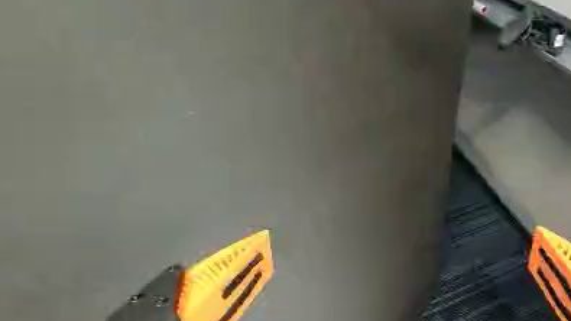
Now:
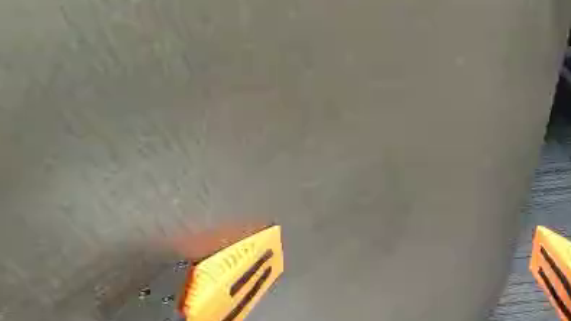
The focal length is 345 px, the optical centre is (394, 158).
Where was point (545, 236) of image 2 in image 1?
on the gripper
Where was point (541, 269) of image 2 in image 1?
on the gripper
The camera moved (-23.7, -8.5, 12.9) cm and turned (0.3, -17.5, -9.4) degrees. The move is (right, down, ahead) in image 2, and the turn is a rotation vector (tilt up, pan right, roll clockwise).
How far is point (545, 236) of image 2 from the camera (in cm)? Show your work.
In image 1: it moves with the camera, so can't triangulate
Depth by eye ≈ 16.7 cm
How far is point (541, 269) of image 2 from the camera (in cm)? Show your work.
In image 1: it moves with the camera, so can't triangulate
Depth by eye ≈ 17.0 cm
